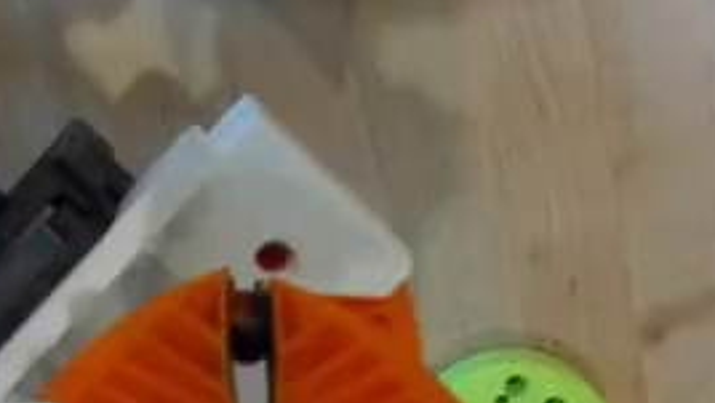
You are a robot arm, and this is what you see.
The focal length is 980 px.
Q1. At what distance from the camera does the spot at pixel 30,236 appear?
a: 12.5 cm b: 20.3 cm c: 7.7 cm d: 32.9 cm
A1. b

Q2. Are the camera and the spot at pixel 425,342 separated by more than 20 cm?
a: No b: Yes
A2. b

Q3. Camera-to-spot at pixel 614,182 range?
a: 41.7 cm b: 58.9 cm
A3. a

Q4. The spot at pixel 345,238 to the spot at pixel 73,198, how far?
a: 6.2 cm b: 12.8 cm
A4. a

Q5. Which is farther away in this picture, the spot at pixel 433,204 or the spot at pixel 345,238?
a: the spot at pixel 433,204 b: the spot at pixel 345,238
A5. a

